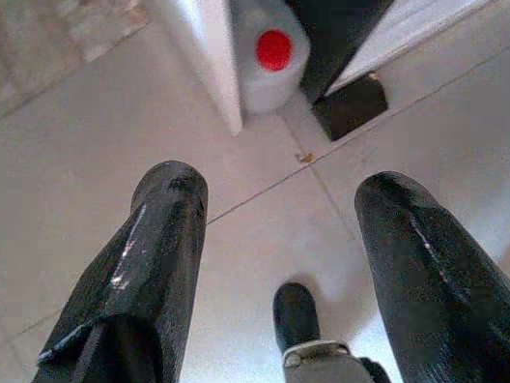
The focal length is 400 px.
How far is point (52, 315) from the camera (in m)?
0.657
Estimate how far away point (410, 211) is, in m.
0.079
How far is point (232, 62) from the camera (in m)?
0.313
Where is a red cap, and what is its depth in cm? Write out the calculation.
Location: (274, 48)
Edges: (273, 30), (273, 71)
Apparent size = 71 − 30 = 41 px
Physical size ≈ 4.5 cm
Depth = focal length × physical size / apparent size = 400 × 4.5 / 41 = 43.9 cm
